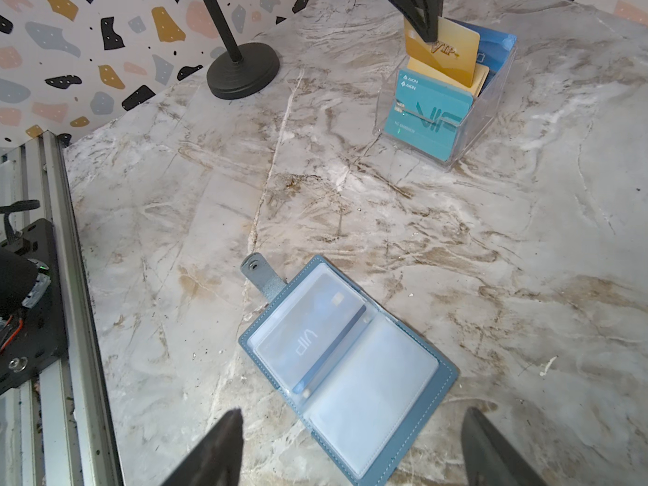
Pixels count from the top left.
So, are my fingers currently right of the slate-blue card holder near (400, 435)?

No

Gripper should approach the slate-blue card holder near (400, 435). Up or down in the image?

Down

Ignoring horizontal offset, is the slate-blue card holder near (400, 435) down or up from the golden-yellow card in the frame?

Down

